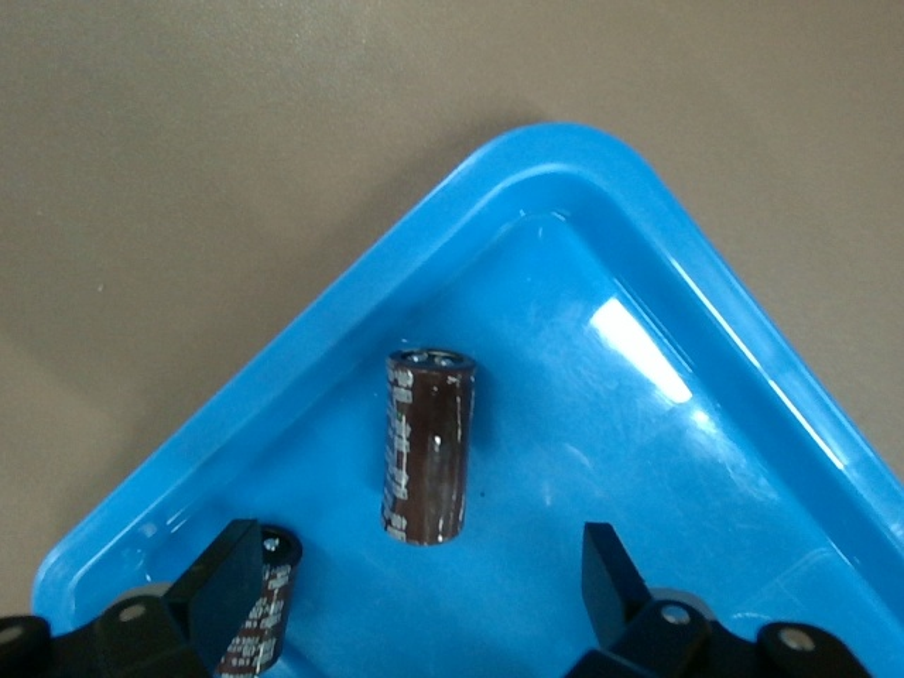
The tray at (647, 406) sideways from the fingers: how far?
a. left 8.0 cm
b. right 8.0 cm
b
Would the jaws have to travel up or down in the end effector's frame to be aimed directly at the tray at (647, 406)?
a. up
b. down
a
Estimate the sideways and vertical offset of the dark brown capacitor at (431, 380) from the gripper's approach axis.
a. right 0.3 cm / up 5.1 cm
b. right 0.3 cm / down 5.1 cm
a
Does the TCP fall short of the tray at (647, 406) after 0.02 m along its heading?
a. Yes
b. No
a
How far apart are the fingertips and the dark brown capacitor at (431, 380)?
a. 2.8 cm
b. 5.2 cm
b
